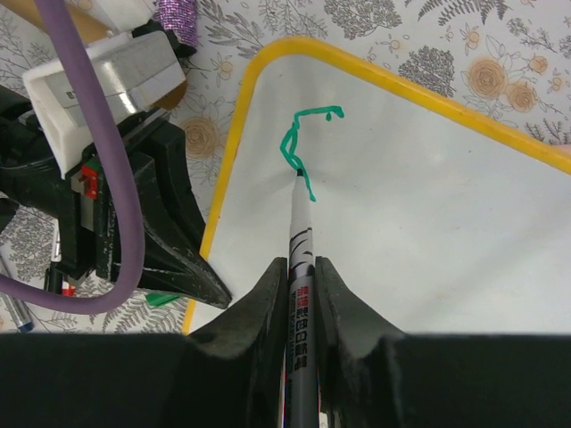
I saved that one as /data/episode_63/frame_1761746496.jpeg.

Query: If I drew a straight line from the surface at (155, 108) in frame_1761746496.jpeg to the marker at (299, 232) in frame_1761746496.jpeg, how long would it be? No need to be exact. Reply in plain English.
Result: ~15 cm
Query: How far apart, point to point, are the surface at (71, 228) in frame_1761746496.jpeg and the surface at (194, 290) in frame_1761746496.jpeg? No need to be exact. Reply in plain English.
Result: Best guess: 8 cm.
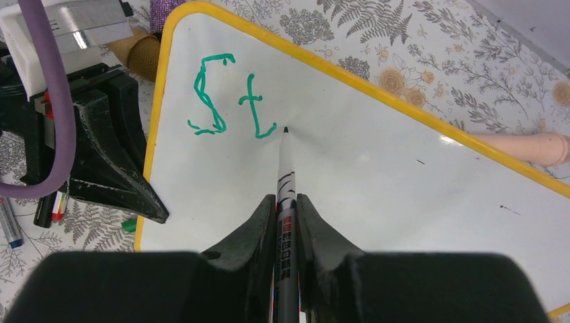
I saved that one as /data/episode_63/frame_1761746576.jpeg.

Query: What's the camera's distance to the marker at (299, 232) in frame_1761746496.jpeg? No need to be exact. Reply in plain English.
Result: Somewhere near 15 cm.
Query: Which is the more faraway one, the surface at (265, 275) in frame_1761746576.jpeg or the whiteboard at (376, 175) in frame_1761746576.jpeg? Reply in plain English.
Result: My answer is the whiteboard at (376, 175) in frame_1761746576.jpeg.
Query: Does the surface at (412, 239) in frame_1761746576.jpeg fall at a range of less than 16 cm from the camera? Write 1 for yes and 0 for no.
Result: 0
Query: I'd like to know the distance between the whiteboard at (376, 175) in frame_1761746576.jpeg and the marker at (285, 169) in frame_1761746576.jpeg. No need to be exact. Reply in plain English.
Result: That's roughly 8 cm.
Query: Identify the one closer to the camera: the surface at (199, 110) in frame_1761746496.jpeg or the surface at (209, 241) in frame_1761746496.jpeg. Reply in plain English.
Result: That's the surface at (209, 241) in frame_1761746496.jpeg.
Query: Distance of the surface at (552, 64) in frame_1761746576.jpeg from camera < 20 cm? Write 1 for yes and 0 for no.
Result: 0
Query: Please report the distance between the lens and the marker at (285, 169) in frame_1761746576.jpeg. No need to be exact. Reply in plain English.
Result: Close to 15 cm.
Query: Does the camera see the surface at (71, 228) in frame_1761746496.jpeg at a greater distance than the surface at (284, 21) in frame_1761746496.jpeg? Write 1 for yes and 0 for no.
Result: 0
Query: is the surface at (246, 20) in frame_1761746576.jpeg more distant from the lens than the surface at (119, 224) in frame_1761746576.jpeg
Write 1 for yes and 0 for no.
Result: 0
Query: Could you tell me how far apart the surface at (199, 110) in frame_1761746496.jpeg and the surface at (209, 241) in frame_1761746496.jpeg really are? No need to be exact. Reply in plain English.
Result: Approximately 17 cm.
